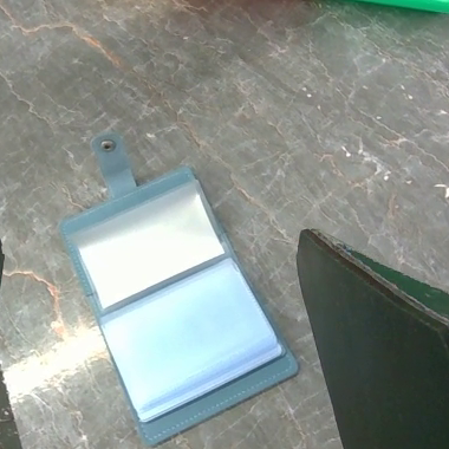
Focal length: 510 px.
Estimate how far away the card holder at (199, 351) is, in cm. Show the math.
Physical size: about 10.1 cm
Opposite edges: (92, 308), (227, 240)
Size in pixels = sqrt((227 - 92)^2 + (308 - 240)^2) = 151 px
Depth = focal length * physical size / size in pixels = 510 * 10.1 / 151 = 34.1 cm
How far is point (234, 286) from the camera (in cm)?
32.9
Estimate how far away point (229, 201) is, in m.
0.374
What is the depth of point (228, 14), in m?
0.463
